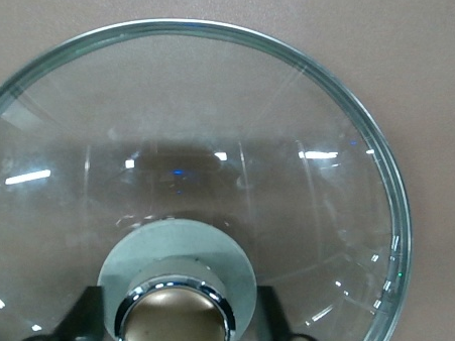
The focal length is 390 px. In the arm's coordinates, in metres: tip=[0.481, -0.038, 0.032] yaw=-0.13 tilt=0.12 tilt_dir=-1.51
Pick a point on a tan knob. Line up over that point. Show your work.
Tan knob: pixel (174, 334)
Where the gripper would land: (179, 304)
Gap right in the picture ≈ -0.001 m
Gap up in the picture ≈ 0.003 m
Picture right, in the arm's axes = (cos(yaw), sin(yaw)) = (cos(-0.13), sin(-0.13)) = (0.992, -0.130)
Picture up, in the arm's axes = (-sin(yaw), cos(yaw)) = (0.130, 0.992)
Move = gap right × picture right + gap up × picture up = -0.001 × (0.992, -0.130) + 0.003 × (0.130, 0.992) = (-0.001, 0.003) m
Target = tip + move = (0.481, -0.038) + (-0.001, 0.003) = (0.480, -0.035) m
Length of the move = √((-0.001)² + 0.003²) = 0.003 m
Lined up to begin with (within 0.02 m)? 0.003 < 0.02, so yes
